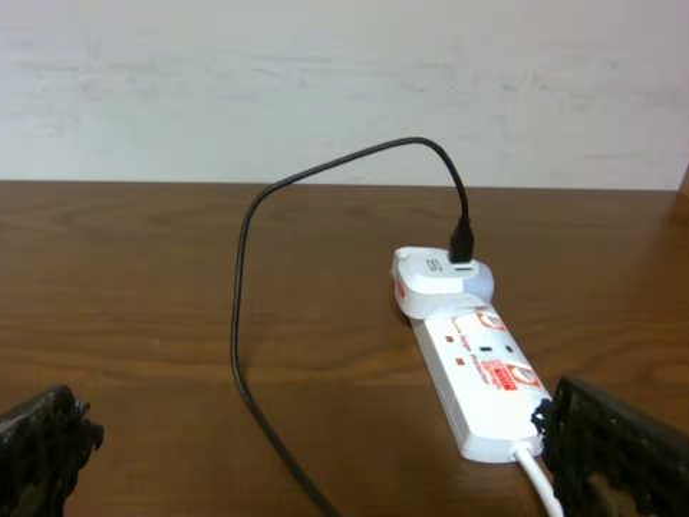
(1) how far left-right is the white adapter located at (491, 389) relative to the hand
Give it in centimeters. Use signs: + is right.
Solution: 11.5
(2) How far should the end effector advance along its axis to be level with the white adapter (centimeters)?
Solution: 15.5
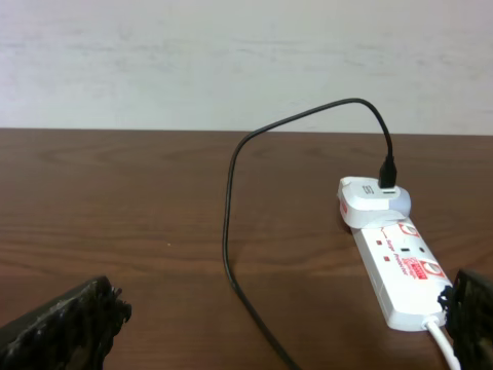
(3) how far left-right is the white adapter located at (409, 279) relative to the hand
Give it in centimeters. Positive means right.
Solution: 11.5
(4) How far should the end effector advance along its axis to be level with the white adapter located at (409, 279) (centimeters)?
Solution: 15.5
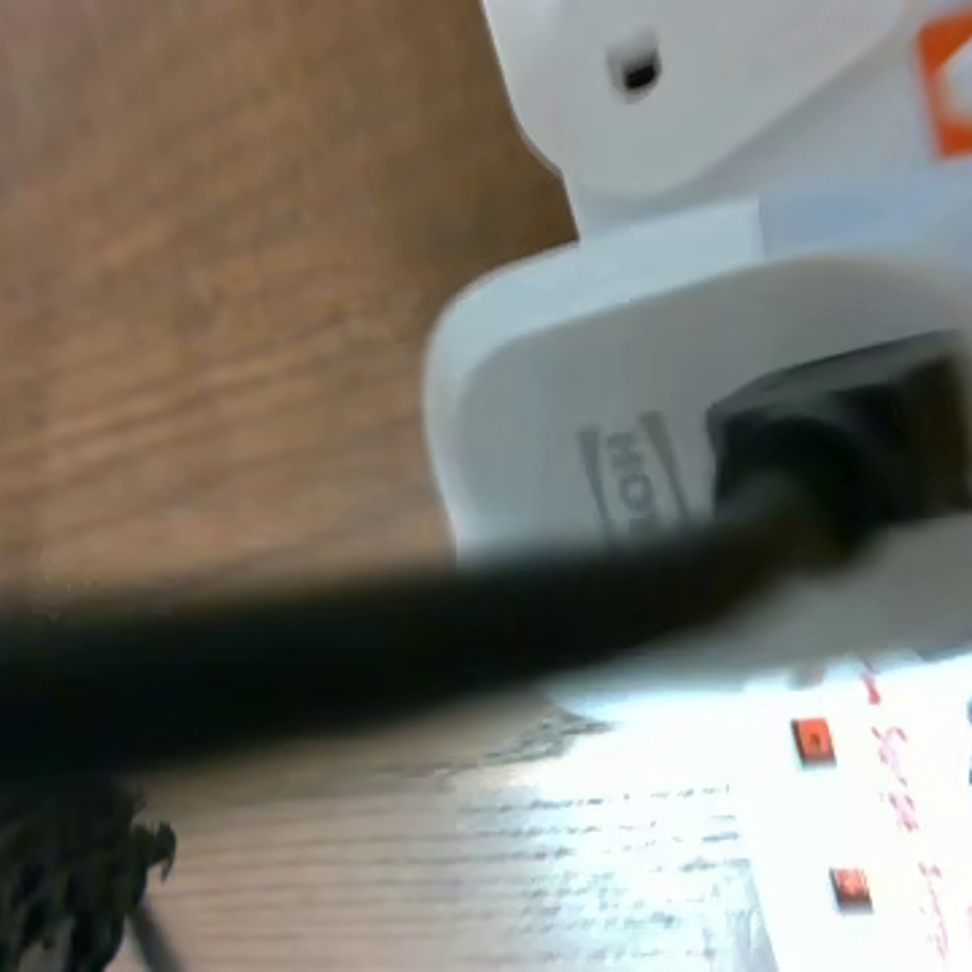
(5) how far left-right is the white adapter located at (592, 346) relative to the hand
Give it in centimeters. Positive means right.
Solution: 0.6
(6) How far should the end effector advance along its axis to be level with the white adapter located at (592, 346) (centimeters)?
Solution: 0.8
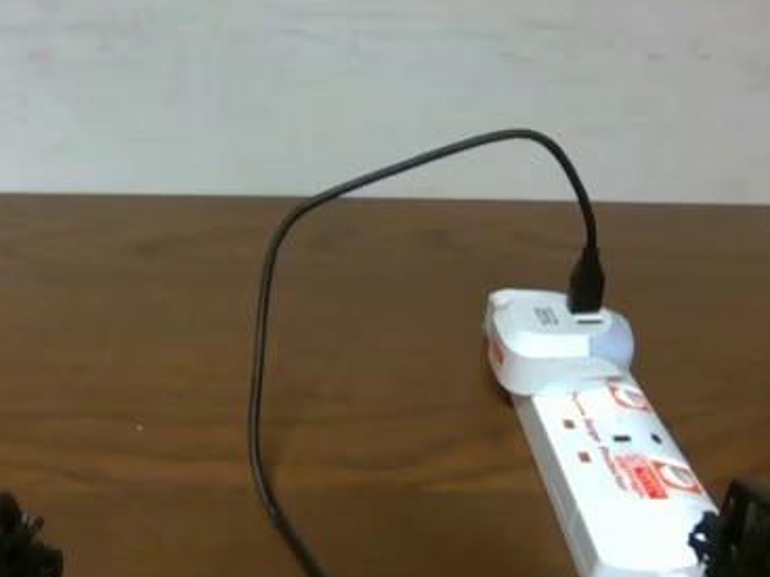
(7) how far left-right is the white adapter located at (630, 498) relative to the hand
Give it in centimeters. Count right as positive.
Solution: 11.5
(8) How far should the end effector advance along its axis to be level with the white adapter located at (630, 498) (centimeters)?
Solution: 15.5
